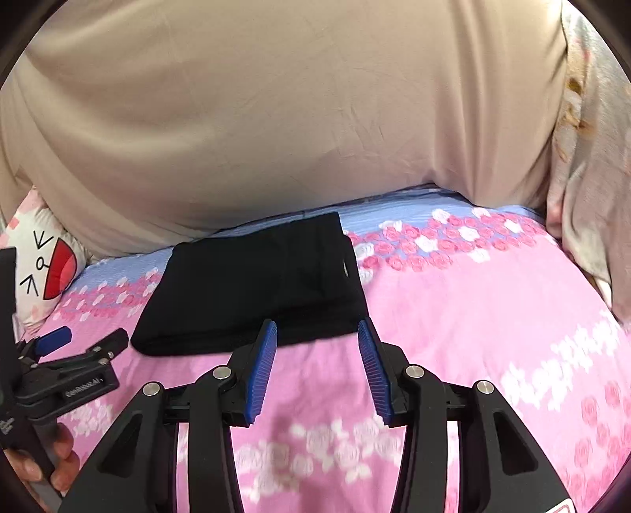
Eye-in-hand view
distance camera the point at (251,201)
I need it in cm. around 40.8 cm
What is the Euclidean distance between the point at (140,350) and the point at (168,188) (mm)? around 266 mm
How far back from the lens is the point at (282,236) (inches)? around 14.0 in
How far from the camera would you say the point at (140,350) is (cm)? around 25.5 cm
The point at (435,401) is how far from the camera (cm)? around 6.2 cm
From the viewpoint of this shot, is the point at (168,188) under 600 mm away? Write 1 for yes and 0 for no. 1
